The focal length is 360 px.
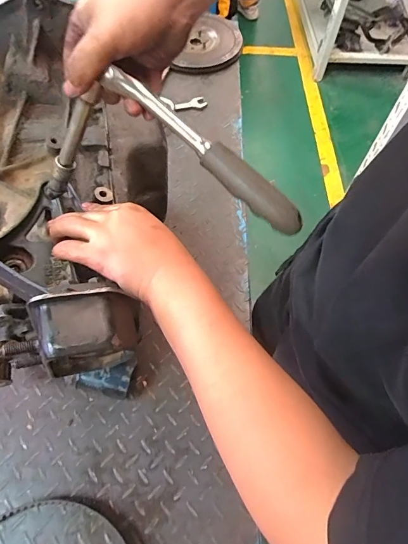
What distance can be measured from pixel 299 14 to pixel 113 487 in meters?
2.519

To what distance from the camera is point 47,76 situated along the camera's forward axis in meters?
0.517

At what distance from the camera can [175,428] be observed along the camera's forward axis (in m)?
0.576

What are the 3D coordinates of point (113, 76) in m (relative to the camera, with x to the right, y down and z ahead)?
(-0.078, -0.168, 0.307)

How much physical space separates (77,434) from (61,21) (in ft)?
2.039

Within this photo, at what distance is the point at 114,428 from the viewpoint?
57.2 centimetres

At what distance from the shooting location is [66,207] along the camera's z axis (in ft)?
1.371

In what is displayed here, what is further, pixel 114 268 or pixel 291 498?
pixel 114 268

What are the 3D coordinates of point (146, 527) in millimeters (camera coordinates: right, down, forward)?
(-83, 368, 516)

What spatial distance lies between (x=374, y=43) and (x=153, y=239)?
2.395 meters

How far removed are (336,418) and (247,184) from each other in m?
0.275

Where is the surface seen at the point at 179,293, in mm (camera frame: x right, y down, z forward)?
(-21, 18, 309)

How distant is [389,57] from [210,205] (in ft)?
6.416

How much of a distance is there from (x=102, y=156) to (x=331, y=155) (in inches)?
62.37

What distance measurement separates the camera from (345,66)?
204.8 cm

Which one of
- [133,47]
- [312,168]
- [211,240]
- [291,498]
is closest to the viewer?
[291,498]

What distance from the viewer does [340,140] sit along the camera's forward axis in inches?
74.02

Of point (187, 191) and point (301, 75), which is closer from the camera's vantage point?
point (187, 191)

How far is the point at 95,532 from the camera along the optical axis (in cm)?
51.0

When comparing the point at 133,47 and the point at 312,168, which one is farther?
the point at 312,168

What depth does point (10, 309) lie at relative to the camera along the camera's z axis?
396 mm

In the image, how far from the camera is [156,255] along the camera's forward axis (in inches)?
12.79

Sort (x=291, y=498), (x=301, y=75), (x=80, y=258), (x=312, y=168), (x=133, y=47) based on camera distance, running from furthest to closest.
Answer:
(x=301, y=75)
(x=312, y=168)
(x=80, y=258)
(x=133, y=47)
(x=291, y=498)
